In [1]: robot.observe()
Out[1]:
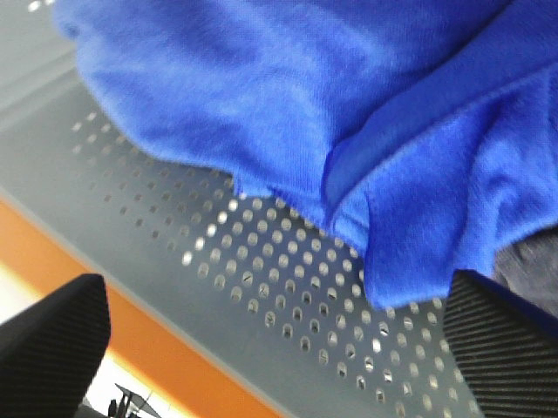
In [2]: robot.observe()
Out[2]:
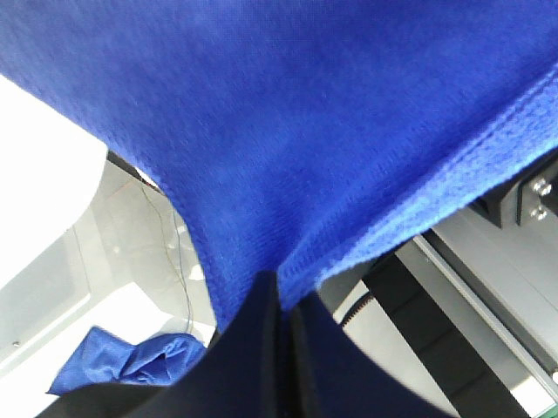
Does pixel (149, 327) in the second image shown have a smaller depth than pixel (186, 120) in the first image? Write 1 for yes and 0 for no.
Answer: 0
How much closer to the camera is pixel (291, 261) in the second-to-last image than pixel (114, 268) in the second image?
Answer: 467 mm
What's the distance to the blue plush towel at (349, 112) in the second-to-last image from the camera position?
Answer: about 194 mm
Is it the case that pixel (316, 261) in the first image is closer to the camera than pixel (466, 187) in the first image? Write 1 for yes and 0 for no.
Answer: 0
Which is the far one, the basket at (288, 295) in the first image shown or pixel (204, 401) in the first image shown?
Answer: the basket at (288, 295) in the first image shown
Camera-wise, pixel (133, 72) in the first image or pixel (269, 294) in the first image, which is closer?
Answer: pixel (133, 72) in the first image
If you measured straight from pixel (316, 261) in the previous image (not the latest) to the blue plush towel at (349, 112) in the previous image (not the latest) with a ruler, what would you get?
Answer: about 84 mm
